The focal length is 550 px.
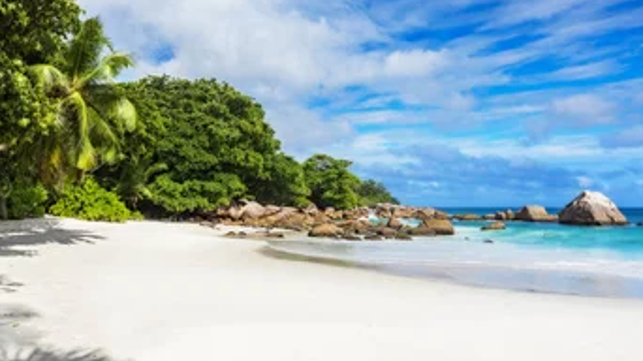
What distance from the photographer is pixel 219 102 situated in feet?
110

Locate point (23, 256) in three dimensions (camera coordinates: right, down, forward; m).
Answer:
(-5.95, 1.52, 10.55)

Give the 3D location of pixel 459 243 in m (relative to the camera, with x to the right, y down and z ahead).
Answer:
(6.03, 2.73, 26.01)

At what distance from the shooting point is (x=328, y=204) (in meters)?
44.1

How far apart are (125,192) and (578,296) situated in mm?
21101

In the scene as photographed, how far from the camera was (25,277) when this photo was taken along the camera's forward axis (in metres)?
8.38

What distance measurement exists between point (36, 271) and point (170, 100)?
81.3 ft

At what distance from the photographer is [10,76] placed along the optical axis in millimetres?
9056

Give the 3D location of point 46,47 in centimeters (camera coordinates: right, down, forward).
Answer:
(-590, -282, 1104)

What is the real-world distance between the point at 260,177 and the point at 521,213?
1139 inches

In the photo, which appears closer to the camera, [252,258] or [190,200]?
[252,258]

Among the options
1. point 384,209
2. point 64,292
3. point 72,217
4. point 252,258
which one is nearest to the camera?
point 64,292

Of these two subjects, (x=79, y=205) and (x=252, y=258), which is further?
(x=79, y=205)

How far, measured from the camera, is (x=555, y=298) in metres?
10.4

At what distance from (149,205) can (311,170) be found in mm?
17988

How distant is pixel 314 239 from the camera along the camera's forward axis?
78.7ft

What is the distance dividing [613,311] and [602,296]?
2311 millimetres

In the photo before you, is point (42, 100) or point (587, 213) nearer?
point (42, 100)

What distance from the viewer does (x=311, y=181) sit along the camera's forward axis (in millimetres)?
43119

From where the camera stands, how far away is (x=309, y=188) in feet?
137

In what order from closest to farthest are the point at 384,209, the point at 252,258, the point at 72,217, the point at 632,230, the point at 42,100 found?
1. the point at 42,100
2. the point at 252,258
3. the point at 72,217
4. the point at 632,230
5. the point at 384,209

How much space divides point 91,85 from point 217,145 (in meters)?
14.8

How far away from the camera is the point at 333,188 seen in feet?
142
